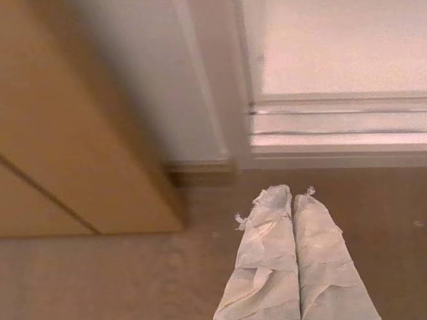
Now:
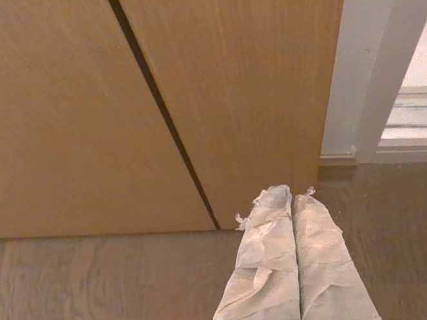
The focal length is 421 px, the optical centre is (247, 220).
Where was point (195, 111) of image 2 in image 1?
out of view
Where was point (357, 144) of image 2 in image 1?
[228, 151]
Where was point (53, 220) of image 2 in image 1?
out of view
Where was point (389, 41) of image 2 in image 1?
[205, 53]
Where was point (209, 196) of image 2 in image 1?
[63, 202]
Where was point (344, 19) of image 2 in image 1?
[144, 32]
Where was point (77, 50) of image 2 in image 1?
out of view
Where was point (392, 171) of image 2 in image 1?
[274, 177]
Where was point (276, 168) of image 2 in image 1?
[105, 176]
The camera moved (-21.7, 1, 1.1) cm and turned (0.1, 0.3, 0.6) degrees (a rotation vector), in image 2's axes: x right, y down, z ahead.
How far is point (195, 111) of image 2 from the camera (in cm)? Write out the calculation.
Match in image 1: out of view, so can't triangulate
Depth ≈ 40.3 cm
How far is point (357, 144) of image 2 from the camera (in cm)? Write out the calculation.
Match in image 1: (228, 151)
Lens distortion: small
With the camera's turn undone = (228, 151) rotated by (-0.1, -0.3, -0.6) degrees = (225, 152)
Parallax in x = 225 − 357 = -132 px
Pixels from centre = 225 − 247 = -22 px
Depth = (focal length × move right − pixels from centre × move ahead) ÷ parallax = (421 × (-21.7) − (-22) × 1.1) ÷ (-132) = (-9135.7 − (-24.2)) ÷ (-132) = -9111.5 ÷ (-132) = 69.0 cm
